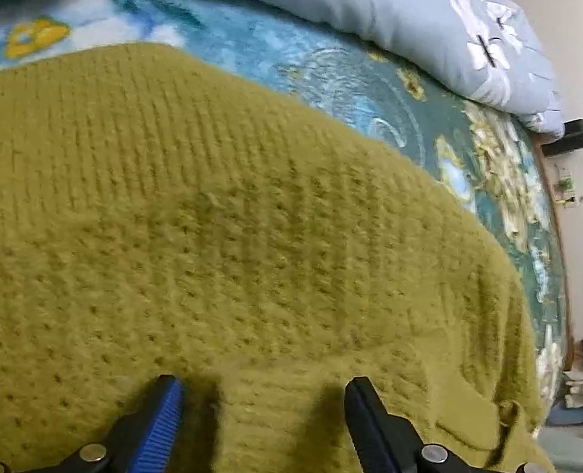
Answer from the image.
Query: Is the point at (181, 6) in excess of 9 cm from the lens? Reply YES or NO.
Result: YES.
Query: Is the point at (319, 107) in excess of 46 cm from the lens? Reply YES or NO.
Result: NO.
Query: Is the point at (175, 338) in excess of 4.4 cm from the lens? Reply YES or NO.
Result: YES.
